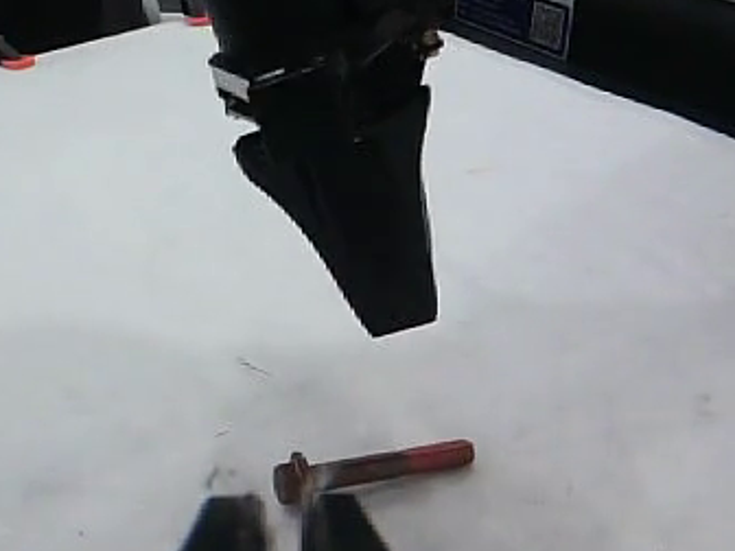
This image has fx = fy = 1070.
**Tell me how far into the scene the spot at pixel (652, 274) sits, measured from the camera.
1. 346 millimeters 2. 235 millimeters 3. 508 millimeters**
3

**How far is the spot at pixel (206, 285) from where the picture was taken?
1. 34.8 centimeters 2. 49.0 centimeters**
2

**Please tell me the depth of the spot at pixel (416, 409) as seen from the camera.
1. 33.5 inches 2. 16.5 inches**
2

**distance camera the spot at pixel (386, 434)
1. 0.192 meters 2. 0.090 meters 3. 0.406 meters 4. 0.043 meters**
3

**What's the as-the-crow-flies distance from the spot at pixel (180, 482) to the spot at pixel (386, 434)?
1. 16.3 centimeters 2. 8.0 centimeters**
2

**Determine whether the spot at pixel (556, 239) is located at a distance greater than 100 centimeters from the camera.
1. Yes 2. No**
2

